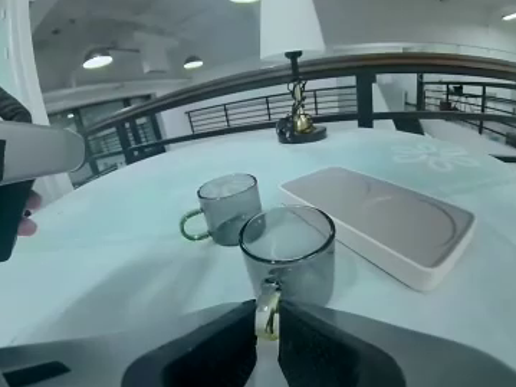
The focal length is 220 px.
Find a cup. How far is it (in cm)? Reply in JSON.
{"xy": [230, 199], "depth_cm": 17.3}
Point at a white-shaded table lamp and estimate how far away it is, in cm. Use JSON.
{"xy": [291, 30], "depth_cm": 39.4}
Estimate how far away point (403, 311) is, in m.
0.11
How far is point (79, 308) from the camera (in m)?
0.14
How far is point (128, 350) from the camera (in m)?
0.11
